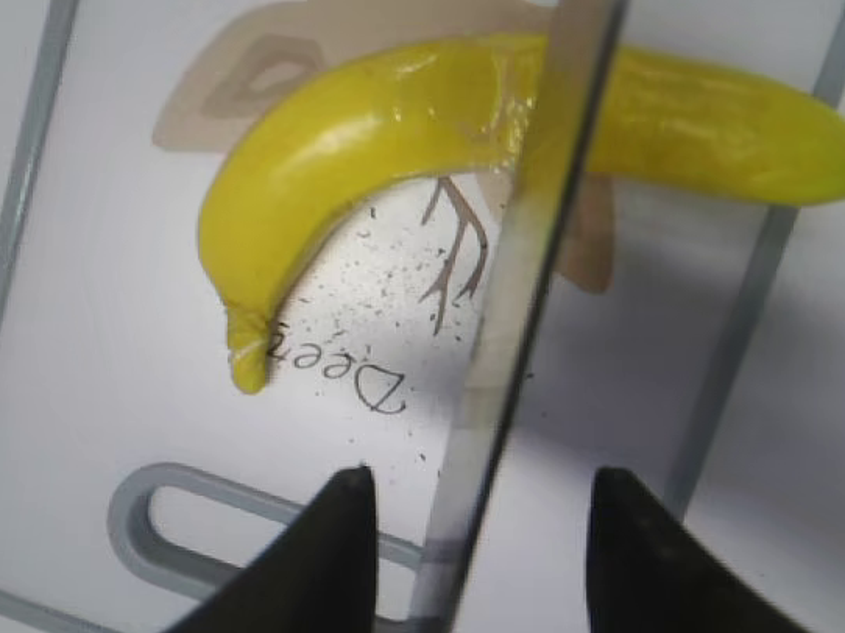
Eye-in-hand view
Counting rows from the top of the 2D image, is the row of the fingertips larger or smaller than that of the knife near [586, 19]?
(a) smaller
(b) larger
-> b
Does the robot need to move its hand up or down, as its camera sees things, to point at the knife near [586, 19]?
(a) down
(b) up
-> b
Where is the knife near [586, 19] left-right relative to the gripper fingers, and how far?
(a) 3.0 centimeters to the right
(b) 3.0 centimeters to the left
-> a
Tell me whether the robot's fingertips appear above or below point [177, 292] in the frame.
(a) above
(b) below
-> b
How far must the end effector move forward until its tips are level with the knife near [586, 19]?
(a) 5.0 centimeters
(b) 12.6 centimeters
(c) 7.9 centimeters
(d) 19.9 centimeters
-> b
